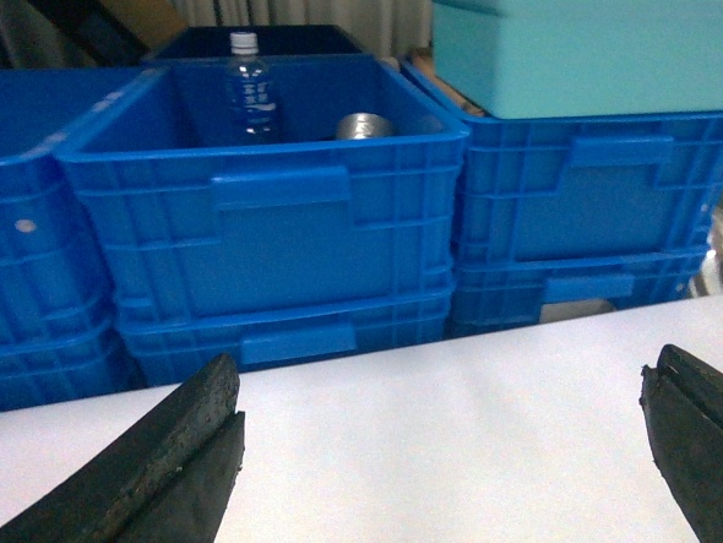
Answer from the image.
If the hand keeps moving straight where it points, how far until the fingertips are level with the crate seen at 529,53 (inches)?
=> around 14.6 inches
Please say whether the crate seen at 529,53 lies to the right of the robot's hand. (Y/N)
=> Y
